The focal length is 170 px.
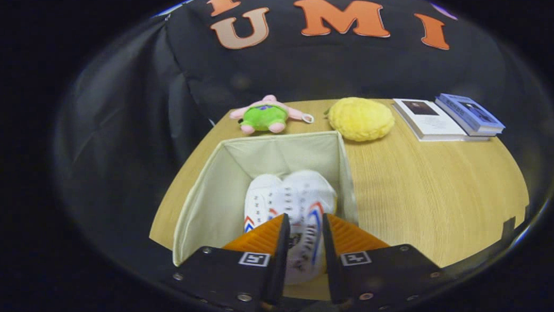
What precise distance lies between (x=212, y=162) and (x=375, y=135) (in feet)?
1.100

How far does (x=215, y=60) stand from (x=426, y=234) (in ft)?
3.395

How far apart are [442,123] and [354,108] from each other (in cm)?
34.1

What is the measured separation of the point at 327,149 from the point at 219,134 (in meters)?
0.440

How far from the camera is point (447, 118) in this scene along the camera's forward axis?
0.371 m

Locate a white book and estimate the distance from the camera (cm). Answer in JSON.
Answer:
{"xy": [429, 117], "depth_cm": 39.2}

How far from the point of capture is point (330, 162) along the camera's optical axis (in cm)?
25.6

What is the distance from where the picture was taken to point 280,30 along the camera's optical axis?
0.544 metres

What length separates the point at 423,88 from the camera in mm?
545

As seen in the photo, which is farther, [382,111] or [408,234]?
[382,111]

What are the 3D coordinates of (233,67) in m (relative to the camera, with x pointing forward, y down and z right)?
(0.725, -0.480, -0.231)

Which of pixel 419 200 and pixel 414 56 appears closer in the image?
pixel 419 200

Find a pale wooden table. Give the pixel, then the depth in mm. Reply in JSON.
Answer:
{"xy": [429, 187], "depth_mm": 252}

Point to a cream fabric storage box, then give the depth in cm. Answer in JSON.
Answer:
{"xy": [211, 198], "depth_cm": 22.2}

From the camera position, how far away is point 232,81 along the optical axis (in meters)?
0.783

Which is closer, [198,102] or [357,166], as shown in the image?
[357,166]

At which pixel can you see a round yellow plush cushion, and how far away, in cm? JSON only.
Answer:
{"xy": [361, 117], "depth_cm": 33.7}

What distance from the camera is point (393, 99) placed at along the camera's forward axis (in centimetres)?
51.0

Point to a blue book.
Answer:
(470,113)

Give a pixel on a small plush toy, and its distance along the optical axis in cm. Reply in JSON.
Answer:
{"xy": [267, 115], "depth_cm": 45.2}

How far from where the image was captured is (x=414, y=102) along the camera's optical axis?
48.1cm

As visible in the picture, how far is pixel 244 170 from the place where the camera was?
306mm

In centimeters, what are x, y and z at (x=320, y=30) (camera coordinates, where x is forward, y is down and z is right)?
(51.1, -58.4, 14.5)
